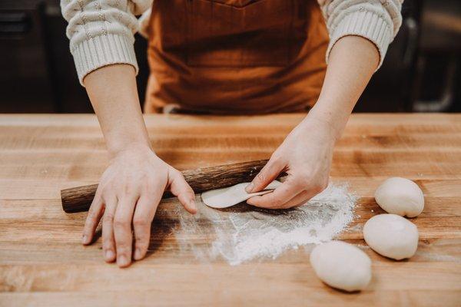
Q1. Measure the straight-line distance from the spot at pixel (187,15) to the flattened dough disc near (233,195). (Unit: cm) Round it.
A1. The segment joining the spot at pixel (187,15) and the flattened dough disc near (233,195) has a length of 34 centimeters.

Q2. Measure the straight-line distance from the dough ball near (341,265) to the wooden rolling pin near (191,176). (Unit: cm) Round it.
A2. The segment joining the dough ball near (341,265) and the wooden rolling pin near (191,176) has a length of 26 centimeters.

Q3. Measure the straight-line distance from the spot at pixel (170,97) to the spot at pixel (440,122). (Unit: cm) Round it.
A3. The segment joining the spot at pixel (170,97) and the spot at pixel (440,122) has a length of 48 centimeters.

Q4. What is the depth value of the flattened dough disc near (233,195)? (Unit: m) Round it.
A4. The camera is separated from the flattened dough disc near (233,195) by 0.88 meters.

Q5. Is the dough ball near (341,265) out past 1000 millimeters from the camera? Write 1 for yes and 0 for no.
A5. 0

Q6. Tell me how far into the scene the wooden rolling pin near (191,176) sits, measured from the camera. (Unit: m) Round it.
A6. Seen from the camera, the wooden rolling pin near (191,176) lies at a depth of 0.89 meters.

